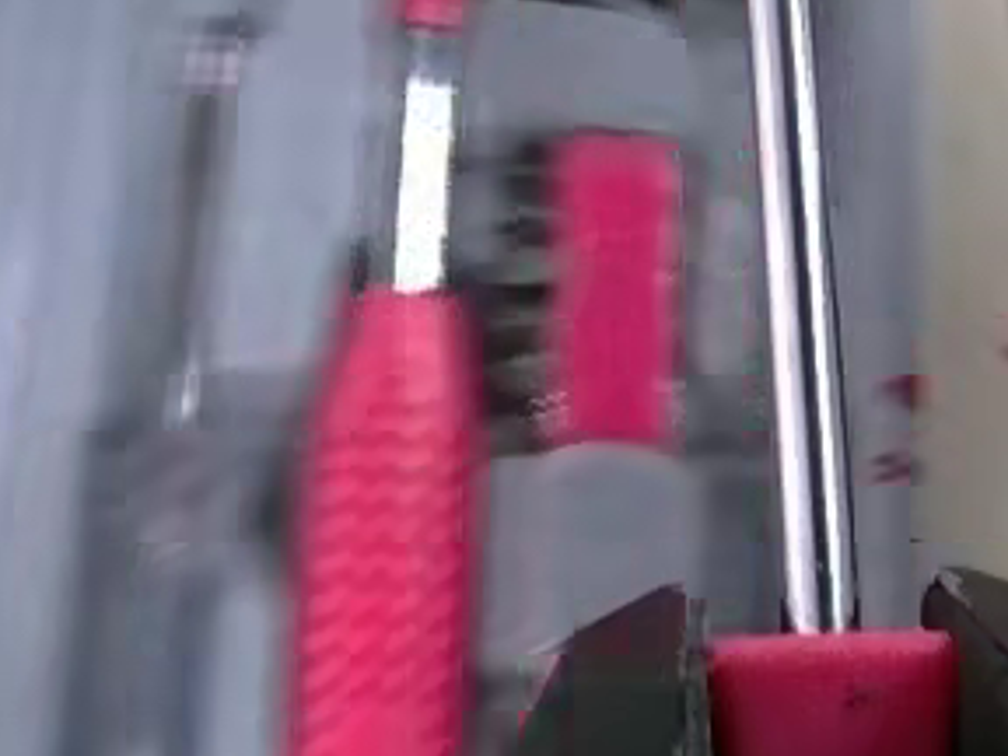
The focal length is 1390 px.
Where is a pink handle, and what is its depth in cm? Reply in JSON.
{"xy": [393, 449], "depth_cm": 17.1}
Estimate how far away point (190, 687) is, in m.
0.17
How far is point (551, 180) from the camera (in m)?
0.19
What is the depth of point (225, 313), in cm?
17.6
